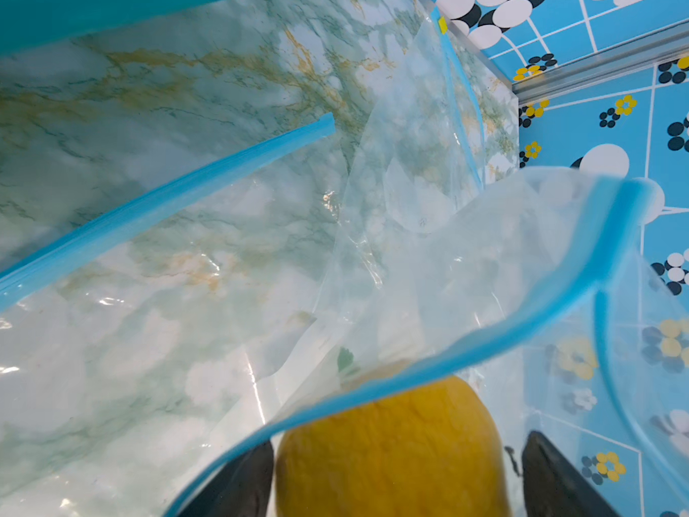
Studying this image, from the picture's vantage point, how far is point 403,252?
1.228ft

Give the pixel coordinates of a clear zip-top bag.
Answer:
[469, 266]

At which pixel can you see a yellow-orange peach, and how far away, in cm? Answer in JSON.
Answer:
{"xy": [390, 476], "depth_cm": 8.0}

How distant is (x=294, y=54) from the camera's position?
0.937ft

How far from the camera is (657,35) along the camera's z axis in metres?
0.468

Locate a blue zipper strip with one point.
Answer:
[417, 371]

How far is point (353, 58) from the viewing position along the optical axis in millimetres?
328

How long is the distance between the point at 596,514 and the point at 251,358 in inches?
8.94

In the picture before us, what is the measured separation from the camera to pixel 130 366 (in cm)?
21.0

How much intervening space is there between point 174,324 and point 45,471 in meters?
0.080

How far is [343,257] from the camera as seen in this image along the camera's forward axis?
31.6 cm

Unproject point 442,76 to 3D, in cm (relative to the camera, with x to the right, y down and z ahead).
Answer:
(13.1, -22.4, 43.4)

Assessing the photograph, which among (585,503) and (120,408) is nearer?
(585,503)

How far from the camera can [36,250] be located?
18.7 cm

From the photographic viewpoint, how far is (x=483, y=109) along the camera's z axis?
52.0 centimetres

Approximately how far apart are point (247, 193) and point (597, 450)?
2.306ft

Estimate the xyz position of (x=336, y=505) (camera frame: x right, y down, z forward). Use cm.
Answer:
(-0.1, 5.4, 8.0)

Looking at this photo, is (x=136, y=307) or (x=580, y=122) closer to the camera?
(x=136, y=307)

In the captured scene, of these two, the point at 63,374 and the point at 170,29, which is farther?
the point at 170,29

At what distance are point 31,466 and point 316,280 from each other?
0.596ft
